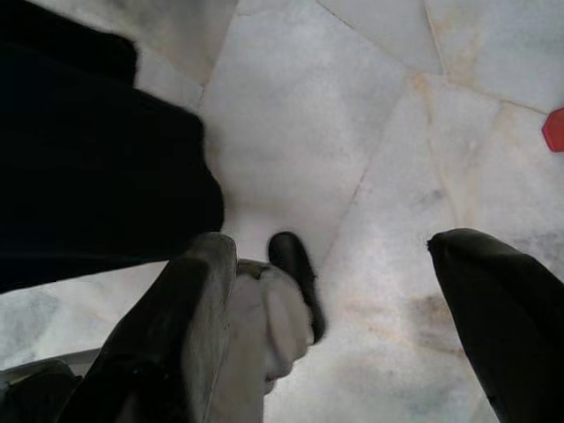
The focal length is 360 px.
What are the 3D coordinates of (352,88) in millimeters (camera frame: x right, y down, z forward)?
(117, -197, 600)

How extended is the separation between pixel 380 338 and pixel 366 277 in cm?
11.2

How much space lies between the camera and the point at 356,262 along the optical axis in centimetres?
62.8

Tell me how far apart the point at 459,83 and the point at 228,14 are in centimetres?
40.8

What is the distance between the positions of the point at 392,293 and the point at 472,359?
0.567 m

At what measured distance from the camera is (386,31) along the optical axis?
582 millimetres

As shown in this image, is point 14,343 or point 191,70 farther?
point 14,343

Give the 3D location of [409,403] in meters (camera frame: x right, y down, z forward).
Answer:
(0.221, 0.344, 0.616)

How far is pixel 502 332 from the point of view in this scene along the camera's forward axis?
0.237 feet

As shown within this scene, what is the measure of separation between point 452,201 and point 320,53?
33.3 centimetres

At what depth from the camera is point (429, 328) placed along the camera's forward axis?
0.610m

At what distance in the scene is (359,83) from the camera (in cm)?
59.7

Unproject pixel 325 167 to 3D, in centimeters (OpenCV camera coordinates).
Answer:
(7.5, -6.6, 62.1)

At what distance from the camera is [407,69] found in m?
0.583

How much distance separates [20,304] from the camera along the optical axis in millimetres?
794

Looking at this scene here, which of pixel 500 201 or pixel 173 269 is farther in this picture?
pixel 500 201

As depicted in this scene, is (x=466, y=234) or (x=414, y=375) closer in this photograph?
(x=466, y=234)

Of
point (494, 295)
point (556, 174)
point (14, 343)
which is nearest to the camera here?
point (494, 295)

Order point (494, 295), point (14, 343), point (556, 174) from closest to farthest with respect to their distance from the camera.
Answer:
point (494, 295), point (556, 174), point (14, 343)

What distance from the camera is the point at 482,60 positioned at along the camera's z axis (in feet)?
1.853

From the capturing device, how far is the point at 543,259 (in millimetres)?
585

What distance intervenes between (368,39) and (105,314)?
0.729 meters

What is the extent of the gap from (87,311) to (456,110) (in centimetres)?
80.9
